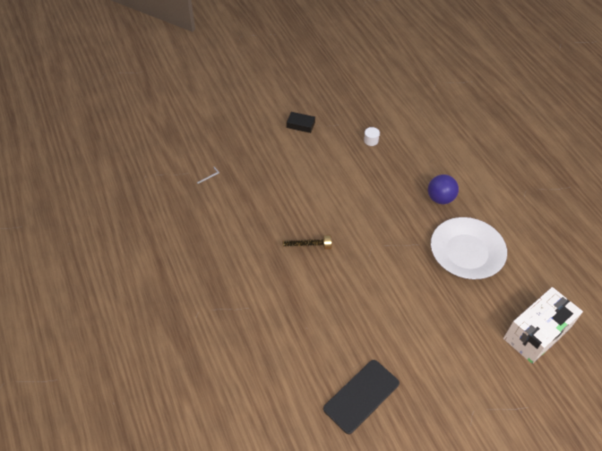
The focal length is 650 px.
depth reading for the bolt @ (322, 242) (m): 1.39
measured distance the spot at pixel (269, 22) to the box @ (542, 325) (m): 1.14
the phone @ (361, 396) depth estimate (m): 1.20
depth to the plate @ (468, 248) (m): 1.40
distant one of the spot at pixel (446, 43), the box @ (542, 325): spot at pixel (446, 43)
